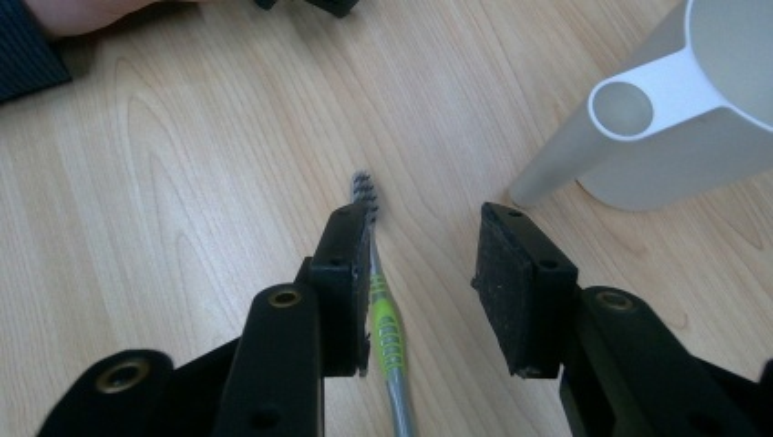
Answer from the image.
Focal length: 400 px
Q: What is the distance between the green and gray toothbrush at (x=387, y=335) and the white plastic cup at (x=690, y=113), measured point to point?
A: Around 148 mm
